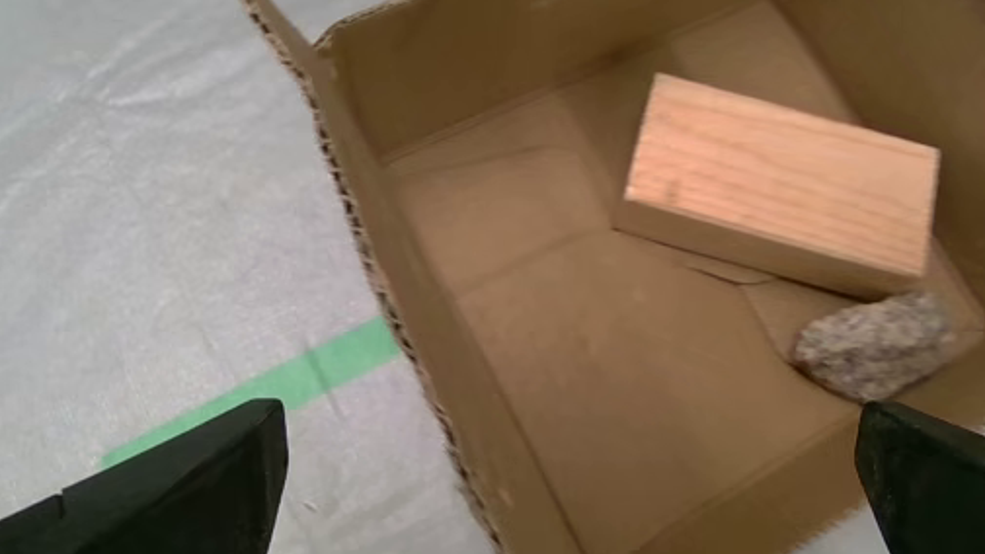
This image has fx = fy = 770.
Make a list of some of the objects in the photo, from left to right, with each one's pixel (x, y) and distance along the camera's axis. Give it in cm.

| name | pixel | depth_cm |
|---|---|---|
| green tape strip | [348, 356] | 32.3 |
| wooden block | [783, 192] | 30.8 |
| gray stone | [880, 350] | 31.1 |

